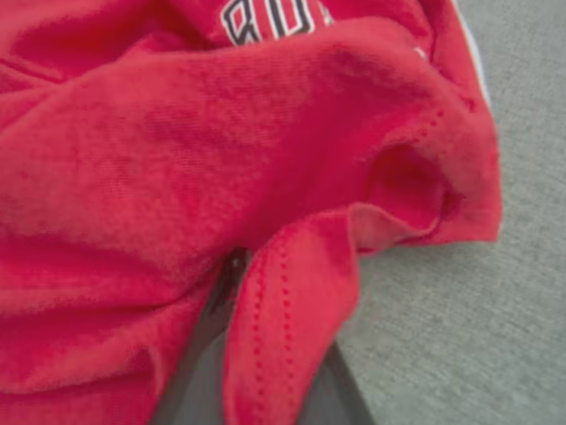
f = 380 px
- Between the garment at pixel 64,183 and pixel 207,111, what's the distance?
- About 3.4 centimetres.
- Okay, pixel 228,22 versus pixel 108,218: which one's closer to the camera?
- pixel 108,218
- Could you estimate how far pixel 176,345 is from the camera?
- Close to 7.9 centimetres.
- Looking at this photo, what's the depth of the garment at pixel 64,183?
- Its depth is about 7.6 centimetres.
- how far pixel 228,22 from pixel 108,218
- Somewhere around 6.4 centimetres.
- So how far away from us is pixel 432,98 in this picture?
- I'd estimate 8.7 centimetres.
